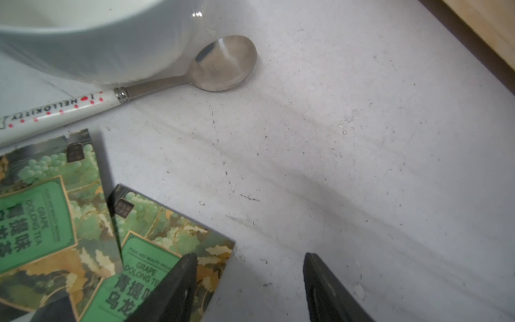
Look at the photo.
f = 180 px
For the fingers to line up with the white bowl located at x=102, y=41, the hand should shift 57 mm to the left.
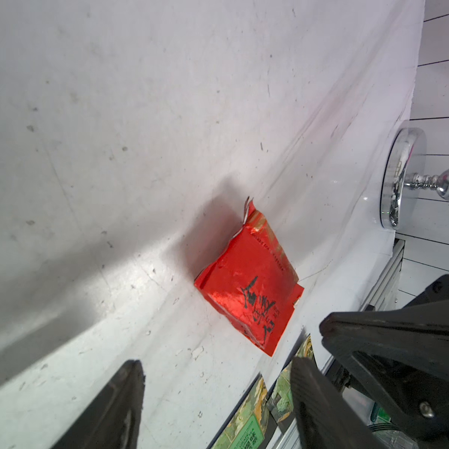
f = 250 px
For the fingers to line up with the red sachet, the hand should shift 20 mm to the right.
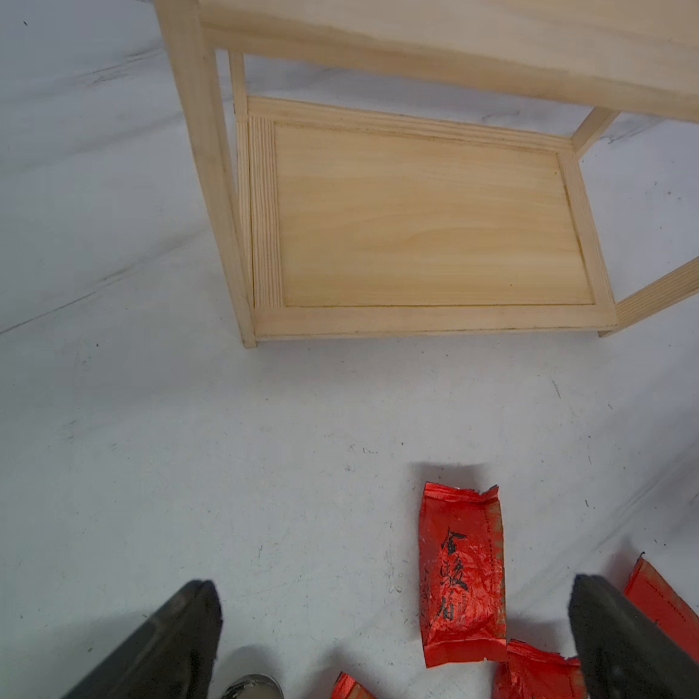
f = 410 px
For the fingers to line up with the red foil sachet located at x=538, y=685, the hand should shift 92 mm to the right.
